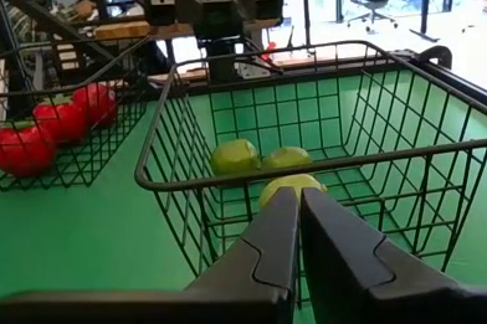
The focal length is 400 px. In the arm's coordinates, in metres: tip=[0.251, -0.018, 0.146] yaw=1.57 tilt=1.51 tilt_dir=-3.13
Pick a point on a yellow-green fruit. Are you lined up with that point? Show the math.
Yellow-green fruit: pixel (235, 155)
Spot straight below the gripper: below the image
Gap right in the image: about -0.061 m
Gap up in the image: about 0.289 m
Image right, in the arm's axes = (cos(yaw), sin(yaw)) = (cos(1.57), sin(1.57)) = (0.001, 1.000)
Image up, in the arm's axes = (-sin(yaw), cos(yaw)) = (-1.000, 0.001)
Move = gap right * image right + gap up * image up = -0.061 * (0.001, 1.000) + 0.289 * (-1.000, 0.001) = (-0.289, -0.061) m
Target = tip + move = (0.251, -0.018) + (-0.289, -0.061) = (-0.038, -0.079) m
Distance to move = sqrt((-0.289)^2 + (-0.061)^2) = 0.295 m
Lined up (within 0.02 m)? 0.295 >= 0.02, so no
